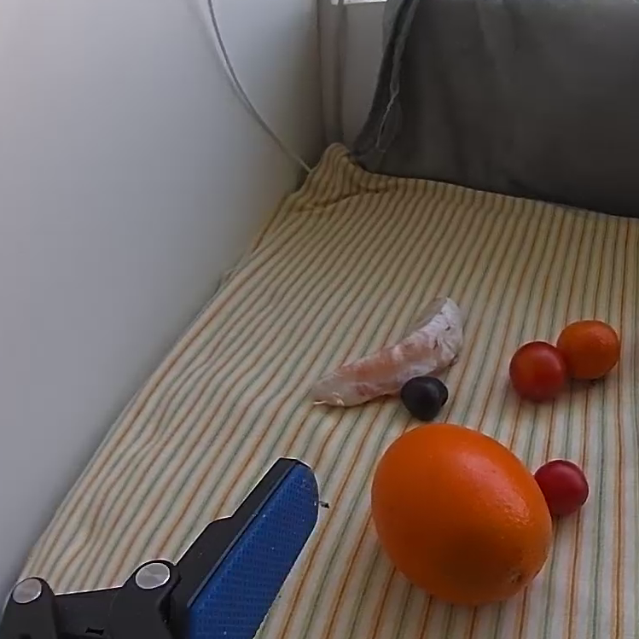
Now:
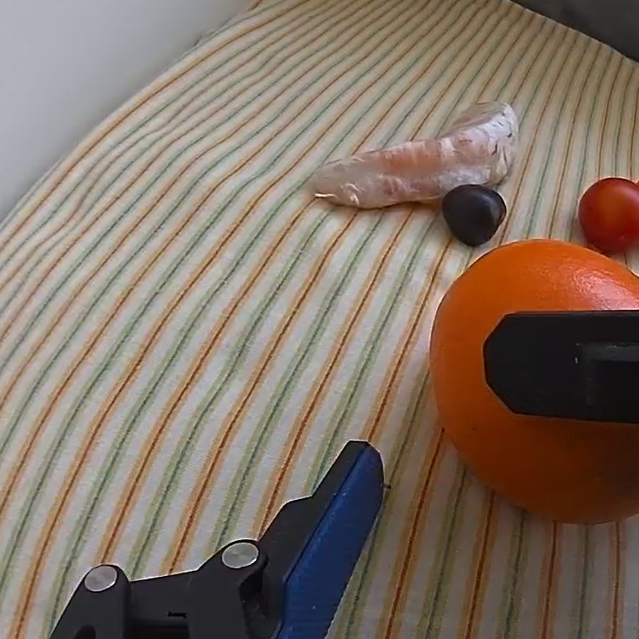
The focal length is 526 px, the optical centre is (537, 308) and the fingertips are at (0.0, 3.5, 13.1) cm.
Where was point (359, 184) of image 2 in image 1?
[340, 392]
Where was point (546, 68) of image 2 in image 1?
[496, 244]
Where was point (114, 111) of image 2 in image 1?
[171, 350]
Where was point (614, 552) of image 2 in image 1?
[519, 621]
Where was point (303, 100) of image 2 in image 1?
[303, 324]
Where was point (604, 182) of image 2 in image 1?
[524, 348]
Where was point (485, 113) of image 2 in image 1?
[431, 312]
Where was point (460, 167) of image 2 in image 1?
[410, 365]
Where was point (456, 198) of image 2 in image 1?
[407, 389]
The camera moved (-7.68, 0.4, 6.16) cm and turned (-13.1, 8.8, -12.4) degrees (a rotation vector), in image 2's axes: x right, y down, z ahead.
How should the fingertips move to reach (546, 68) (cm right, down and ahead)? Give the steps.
In image 1: (496, 244)
Lens distortion: noticeable, but triangulation still works here
Without the rotation = (496, 244) rotated by (13.1, -8.8, 12.4) degrees = (438, 97)
Disparity in x = 438 − 546 = -108 px
Pixels from centre = 438 − 537 = -99 px
Depth = (focal length × move right − pixels from centre × move ahead) / disparity = (526 × (-7.68) − (-99) × 6.16) / (-108) = (-4039.68 − (-609.84)) / (-108) = -3429.84 / (-108) = 31.8 cm
Right of the camera ≈ 0.6 cm
Down from the camera ≈ -15.7 cm
Offset = (right, down, depth) − fingertips = (0.6, -15.7, 31.8) − (0.0, 3.5, 13.1) = (0.6, -19.2, 18.7) cm
Between the fingers? no
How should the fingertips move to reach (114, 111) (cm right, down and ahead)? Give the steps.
In image 1: (171, 350)
Lens distortion: too large to triangulate
Estimated depth ≈ 16.4 cm
Right of the camera ≈ -18.8 cm
Down from the camera ≈ -8.8 cm
Offset = (right, down, depth) − fingertips = (-18.8, -8.8, 16.4) − (0.0, 3.5, 13.1) = (-18.8, -12.3, 3.3) cm
Between the fingers? no
